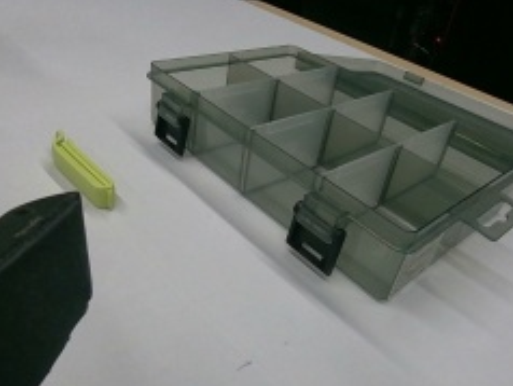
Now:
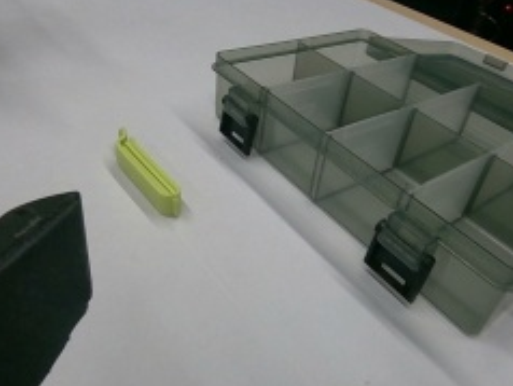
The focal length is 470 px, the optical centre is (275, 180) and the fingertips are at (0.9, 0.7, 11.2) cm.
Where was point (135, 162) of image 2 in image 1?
[71, 160]
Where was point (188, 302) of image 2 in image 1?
[120, 282]
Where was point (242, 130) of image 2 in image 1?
[175, 132]
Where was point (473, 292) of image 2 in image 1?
[379, 259]
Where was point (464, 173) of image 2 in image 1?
[375, 161]
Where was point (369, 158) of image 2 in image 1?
[294, 155]
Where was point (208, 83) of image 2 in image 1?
[144, 92]
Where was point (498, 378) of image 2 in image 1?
[405, 335]
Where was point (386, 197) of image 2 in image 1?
[305, 182]
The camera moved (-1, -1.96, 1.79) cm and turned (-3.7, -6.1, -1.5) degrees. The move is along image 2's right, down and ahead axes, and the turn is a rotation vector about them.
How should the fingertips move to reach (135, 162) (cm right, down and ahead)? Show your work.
Match in image 1: (71, 160)
Lens distortion: small
With the camera's turn undone = (71, 160) rotated by (3.7, 6.1, 1.5) degrees = (128, 126)
Disparity in y = 126 - 162 = -36 px
Pixels from centre = 126 - 180 = -54 px
Depth = (focal length * move down - pixels from centre * move ahead) / disparity = (470 * (-1.96) - (-54) * 1.79) / (-36) = (-921.2 - (-96.66)) / (-36) = -824.54 / (-36) = 22.9 cm
Right of the camera = (x - centre x) * depth / focal length = (135 - 275) * 22.9 / 470 = -6.8 cm
Down from the camera = (y - centre y) * depth / focal length = (162 - 180) * 22.9 / 470 = -0.9 cm
Offset = (right, down, depth) - fingertips = (-6.8, -0.9, 22.9) - (0.9, 0.7, 11.2) = (-7.7, -1.6, 11.7) cm
Would the fingertips close on that exact spot? no
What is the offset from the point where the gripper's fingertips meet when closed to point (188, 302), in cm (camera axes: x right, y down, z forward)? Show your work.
Match in image 1: (120, 282)
Lens distortion: small
With the camera's turn undone = (120, 282) rotated by (3.7, 6.1, 1.5) degrees = (173, 245)
Disparity in y = 245 - 302 = -57 px
Pixels from centre = 245 - 180 = 65 px
Depth = (focal length * move down - pixels from centre * move ahead) / disparity = (470 * (-1.96) - 65 * 1.79) / (-57) = (-921.2 - 116.35) / (-57) = -1037.55 / (-57) = 18.2 cm
Right of the camera = (x - centre x) * depth / focal length = (188 - 275) * 18.2 / 470 = -3.4 cm
Down from the camera = (y - centre y) * depth / focal length = (302 - 180) * 18.2 / 470 = 4.7 cm
Offset = (right, down, depth) - fingertips = (-3.4, 4.7, 18.2) - (0.9, 0.7, 11.2) = (-4.3, 4.0, 7.0) cm
Would the fingertips close on that exact spot? no
